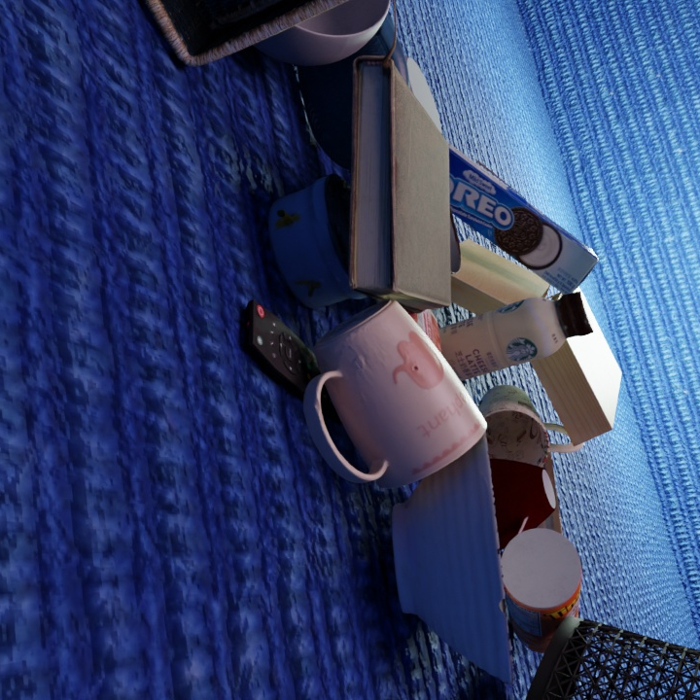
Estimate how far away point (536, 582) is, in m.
0.74
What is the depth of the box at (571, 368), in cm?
98.9
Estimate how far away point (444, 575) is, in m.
0.58
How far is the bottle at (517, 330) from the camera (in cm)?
81.5
